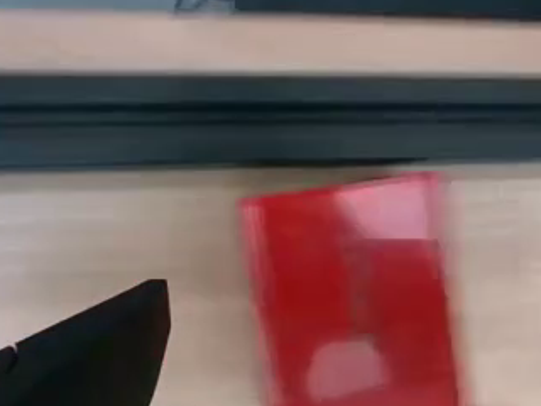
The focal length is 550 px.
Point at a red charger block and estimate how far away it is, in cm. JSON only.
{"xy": [342, 239], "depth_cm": 12.0}
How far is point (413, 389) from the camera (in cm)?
12.3
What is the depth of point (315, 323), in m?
0.12
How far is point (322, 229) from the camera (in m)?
0.12
